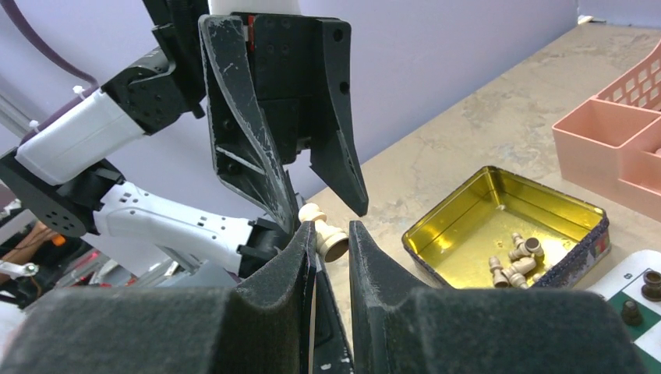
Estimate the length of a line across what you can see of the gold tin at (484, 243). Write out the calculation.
True size ≈ 17.5 cm
Edge pixels: (441, 280), (551, 189)
Size in the image = sqrt((551 - 441)^2 + (280 - 189)^2) = 143 px
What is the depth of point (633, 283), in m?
0.333
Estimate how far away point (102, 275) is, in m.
1.162
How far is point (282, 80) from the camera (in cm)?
21.9
